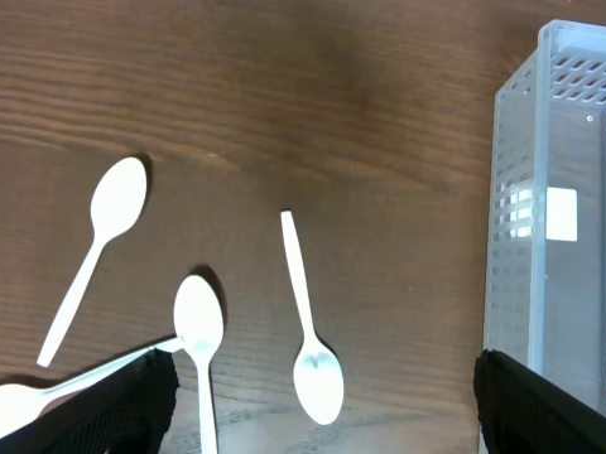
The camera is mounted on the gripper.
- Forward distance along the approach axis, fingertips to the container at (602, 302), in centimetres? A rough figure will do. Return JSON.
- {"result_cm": 21}
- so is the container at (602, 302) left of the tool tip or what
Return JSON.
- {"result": false}
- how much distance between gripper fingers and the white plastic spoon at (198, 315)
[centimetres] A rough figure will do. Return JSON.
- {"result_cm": 24}
